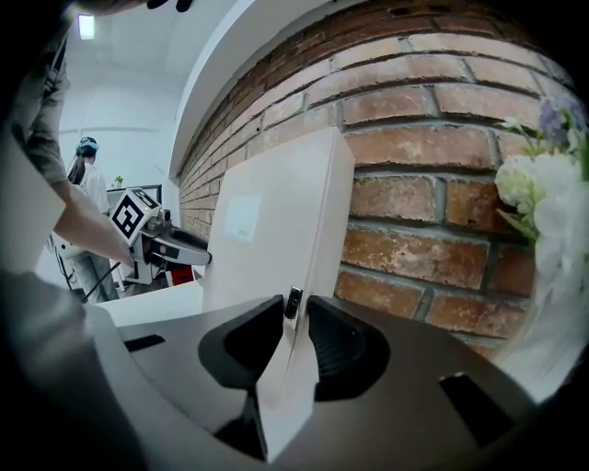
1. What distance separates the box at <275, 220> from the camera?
5.3 inches
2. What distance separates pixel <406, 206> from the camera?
4.9 inches
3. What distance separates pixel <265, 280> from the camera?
5.2 inches
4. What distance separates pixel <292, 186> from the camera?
5.1 inches
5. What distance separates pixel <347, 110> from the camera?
6.0 inches
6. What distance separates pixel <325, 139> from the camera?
4.7 inches
